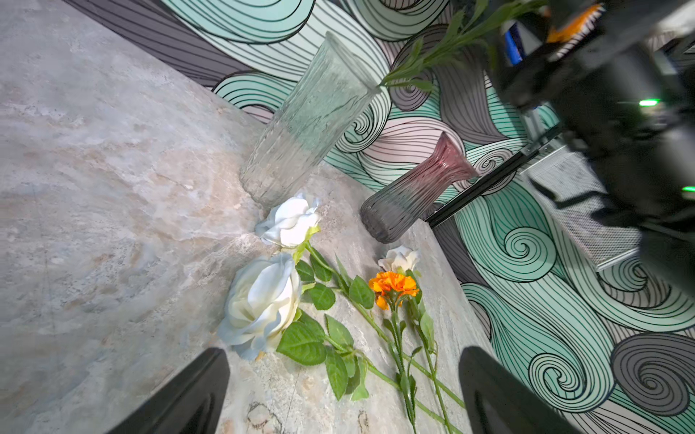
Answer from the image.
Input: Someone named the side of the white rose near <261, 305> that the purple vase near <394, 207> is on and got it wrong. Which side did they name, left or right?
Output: left
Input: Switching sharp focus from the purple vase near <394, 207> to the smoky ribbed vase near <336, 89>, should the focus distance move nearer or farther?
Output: nearer
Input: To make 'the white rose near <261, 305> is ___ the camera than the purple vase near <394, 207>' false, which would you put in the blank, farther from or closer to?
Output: farther from
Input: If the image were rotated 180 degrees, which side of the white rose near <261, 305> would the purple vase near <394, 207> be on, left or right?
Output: left
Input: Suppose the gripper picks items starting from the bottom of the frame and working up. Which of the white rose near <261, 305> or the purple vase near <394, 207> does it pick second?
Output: the purple vase
